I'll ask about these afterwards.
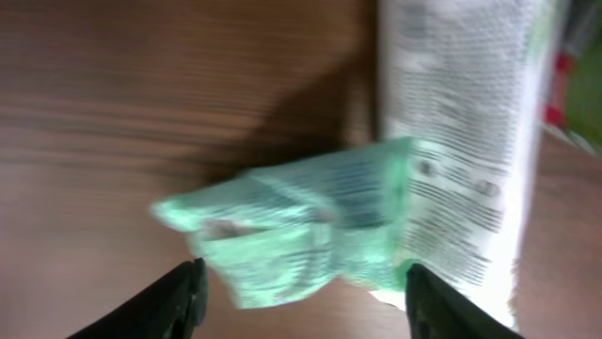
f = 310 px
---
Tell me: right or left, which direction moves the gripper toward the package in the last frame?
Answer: Right.
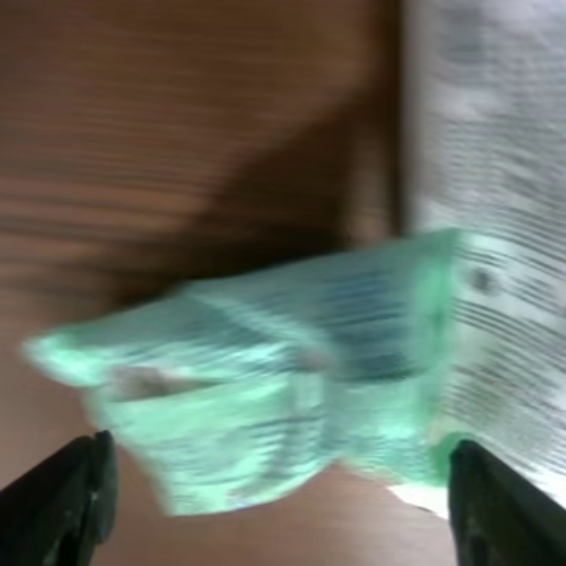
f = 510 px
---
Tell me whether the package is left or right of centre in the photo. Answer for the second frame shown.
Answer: Right.
